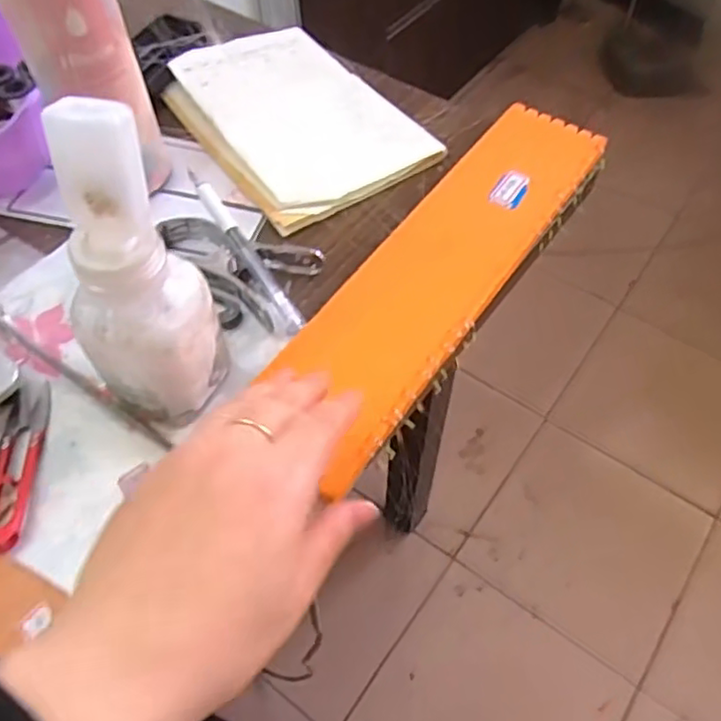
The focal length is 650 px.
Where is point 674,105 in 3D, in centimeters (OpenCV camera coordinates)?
(76.3, -61.9, 156.7)

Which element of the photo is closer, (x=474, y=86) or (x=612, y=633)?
(x=612, y=633)

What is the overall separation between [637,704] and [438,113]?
0.822 m

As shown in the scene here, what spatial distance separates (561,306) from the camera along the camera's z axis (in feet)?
4.053

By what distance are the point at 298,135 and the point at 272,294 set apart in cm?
16.6

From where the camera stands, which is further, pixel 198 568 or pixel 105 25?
pixel 105 25

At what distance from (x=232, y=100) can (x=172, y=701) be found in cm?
44.5

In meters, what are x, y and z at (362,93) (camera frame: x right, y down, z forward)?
(0.002, -0.222, 0.536)

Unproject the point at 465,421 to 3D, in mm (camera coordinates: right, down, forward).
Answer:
(181, 106, 1114)

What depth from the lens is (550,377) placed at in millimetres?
1231

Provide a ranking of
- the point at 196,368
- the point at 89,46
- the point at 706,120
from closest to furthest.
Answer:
the point at 196,368 < the point at 89,46 < the point at 706,120

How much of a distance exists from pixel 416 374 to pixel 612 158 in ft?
4.996

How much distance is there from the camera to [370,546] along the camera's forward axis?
1011mm

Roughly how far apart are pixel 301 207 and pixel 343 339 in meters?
0.120

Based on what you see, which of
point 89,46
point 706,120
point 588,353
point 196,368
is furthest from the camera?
point 706,120

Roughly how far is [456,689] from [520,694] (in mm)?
90

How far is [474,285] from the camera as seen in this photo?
40.9cm

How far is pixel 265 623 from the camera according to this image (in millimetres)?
222

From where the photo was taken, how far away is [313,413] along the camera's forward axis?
27.9 centimetres

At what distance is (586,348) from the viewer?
1.210 meters

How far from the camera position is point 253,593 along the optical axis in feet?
0.715

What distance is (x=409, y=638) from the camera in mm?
943

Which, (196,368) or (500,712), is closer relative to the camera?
(196,368)
